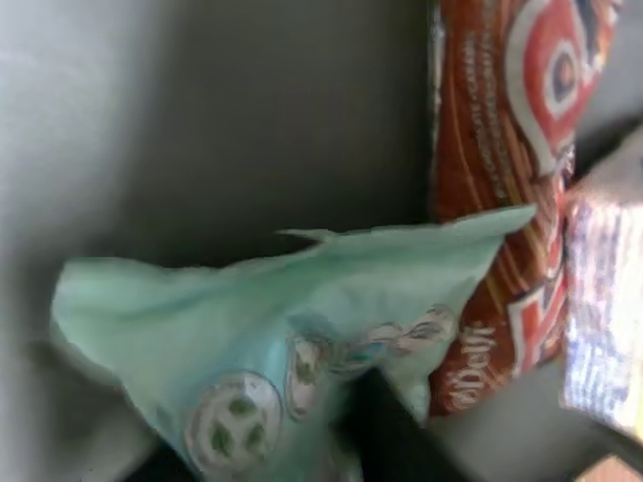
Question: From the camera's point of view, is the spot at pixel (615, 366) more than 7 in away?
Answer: no

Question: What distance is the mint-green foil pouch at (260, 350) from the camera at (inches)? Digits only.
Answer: 2.5

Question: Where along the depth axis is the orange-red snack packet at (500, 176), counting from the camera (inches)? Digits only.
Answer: 3.4

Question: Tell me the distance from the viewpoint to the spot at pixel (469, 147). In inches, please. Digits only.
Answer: 3.4

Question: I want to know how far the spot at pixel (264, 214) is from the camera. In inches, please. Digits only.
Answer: 3.2

